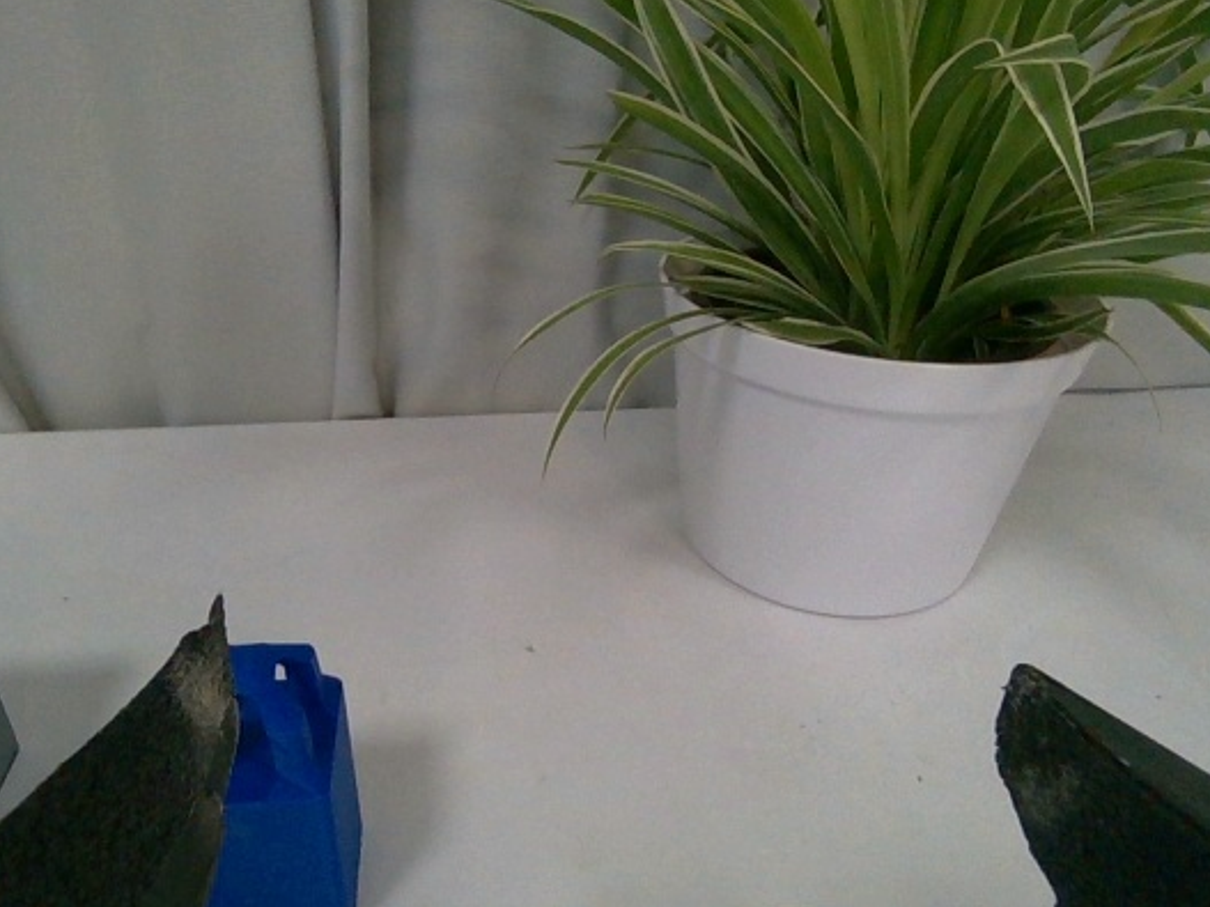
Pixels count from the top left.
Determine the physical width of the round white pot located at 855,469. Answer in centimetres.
~14.4 cm.

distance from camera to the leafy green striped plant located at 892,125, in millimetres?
~317 mm.

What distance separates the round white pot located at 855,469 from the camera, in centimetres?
~35.8 cm.

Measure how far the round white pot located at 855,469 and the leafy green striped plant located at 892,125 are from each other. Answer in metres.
~0.127 m.

